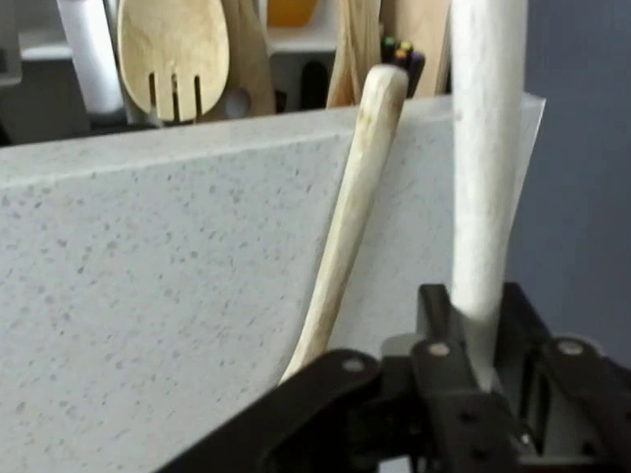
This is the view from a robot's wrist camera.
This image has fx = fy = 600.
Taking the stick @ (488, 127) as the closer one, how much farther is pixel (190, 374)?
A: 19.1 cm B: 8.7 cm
A

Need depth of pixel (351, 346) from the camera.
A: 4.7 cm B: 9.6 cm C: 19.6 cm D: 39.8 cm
D

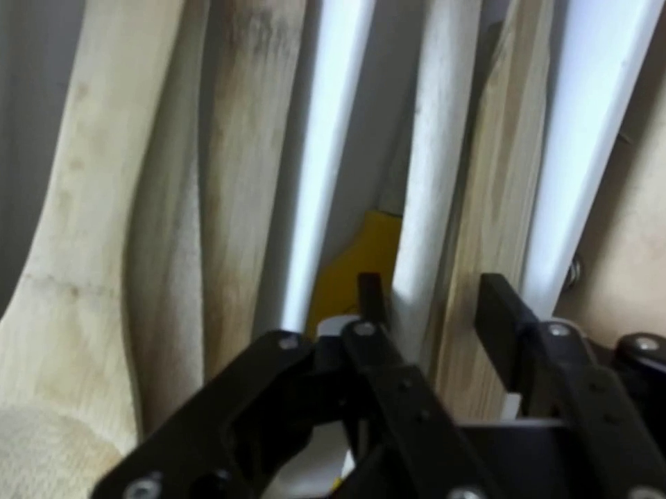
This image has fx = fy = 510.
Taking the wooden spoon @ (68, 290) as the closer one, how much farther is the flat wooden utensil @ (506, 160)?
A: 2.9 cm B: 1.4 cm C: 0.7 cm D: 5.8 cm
A

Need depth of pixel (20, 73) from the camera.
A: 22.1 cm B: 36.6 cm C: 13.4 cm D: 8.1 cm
C

